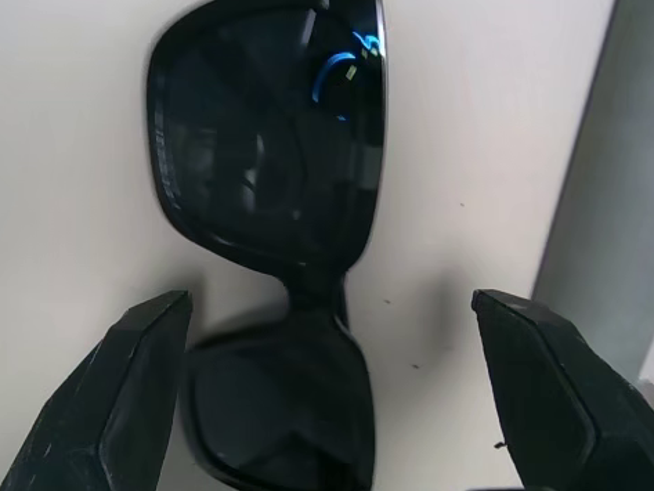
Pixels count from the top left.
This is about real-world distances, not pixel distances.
how far between pixel x=123, y=79 and pixel x=331, y=119 0.046 m
depth of pixel x=123, y=79 0.117 m
Depth to the sunglasses at x=268, y=181, please. 0.127 m
Estimate the camera's range to pixel x=184, y=251. 0.135 m
I'd like the distance from the camera to pixel x=331, y=119. 0.124 m
